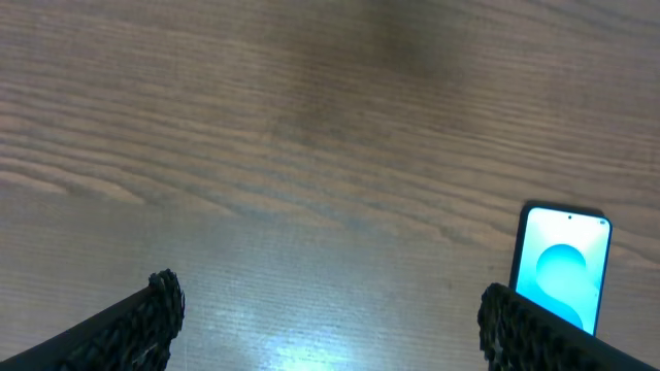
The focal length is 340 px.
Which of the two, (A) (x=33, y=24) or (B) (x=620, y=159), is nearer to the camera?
(A) (x=33, y=24)

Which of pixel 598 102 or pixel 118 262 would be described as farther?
pixel 598 102

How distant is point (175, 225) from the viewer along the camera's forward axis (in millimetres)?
266

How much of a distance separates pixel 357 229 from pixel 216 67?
0.174m

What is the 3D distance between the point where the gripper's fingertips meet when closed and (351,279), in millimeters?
185

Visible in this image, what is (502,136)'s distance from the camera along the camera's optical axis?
0.924 feet

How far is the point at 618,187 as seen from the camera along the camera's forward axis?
0.287 m

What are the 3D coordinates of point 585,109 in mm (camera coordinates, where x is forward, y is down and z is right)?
(286, -66, 218)

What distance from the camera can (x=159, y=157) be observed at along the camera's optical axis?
0.266m

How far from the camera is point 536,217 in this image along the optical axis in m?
0.275

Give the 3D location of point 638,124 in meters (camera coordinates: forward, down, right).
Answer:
(0.288, -0.054, 0.266)

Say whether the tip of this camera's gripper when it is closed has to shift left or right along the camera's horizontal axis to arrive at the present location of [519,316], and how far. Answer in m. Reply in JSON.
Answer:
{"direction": "right", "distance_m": 0.047}

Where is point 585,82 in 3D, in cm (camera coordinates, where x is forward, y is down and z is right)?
(28.6, -8.9, 21.8)

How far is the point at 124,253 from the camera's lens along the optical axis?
26.4 cm

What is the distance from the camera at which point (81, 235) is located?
0.861 ft

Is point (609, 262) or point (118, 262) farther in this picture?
point (609, 262)

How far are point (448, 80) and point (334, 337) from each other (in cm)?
23.2

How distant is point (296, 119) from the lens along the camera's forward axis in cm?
27.2

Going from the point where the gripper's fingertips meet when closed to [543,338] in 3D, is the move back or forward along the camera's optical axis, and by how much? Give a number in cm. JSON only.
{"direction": "back", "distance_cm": 2.3}

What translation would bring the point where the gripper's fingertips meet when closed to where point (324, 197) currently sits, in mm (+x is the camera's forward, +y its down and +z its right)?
(178, -24, -6)

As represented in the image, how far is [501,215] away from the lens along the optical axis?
281 mm

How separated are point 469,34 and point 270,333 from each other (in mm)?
298

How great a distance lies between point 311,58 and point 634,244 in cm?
32.0

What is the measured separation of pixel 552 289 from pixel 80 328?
1.040ft

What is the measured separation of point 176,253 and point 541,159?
31.3 centimetres
